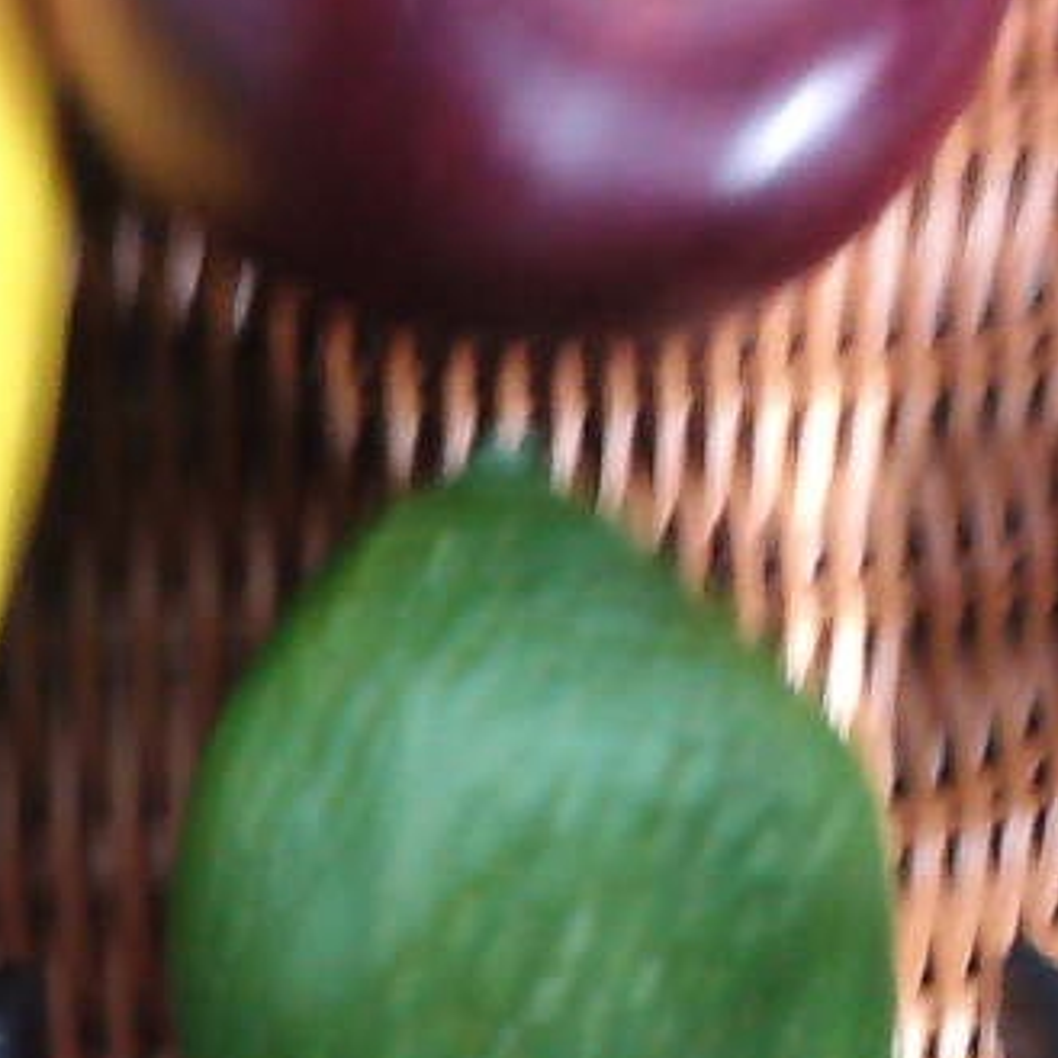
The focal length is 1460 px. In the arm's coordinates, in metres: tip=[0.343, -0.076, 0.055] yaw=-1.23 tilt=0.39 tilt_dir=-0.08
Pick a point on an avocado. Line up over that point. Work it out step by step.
Avocado: pixel (532, 924)
Where the gripper would land: (534, 995)
Offset right in the image: about -0.005 m
Offset up in the image: about 0.011 m
Image right, in the arm's axes = (cos(yaw), sin(yaw)) = (cos(-1.23), sin(-1.23)) = (0.334, -0.942)
Image up, in the arm's axes = (-sin(yaw), cos(yaw)) = (0.942, 0.334)
Move = offset right * image right + offset up * image up = -0.005 * (0.334, -0.942) + 0.011 * (0.942, 0.334) = (0.009, 0.008) m
Target = tip + move = (0.343, -0.076) + (0.009, 0.008) = (0.352, -0.068) m
Distance to move = sqrt(0.009^2 + 0.008^2) = 0.012 m
Lined up before moving (within 0.02 m)? 0.012 < 0.02, so yes
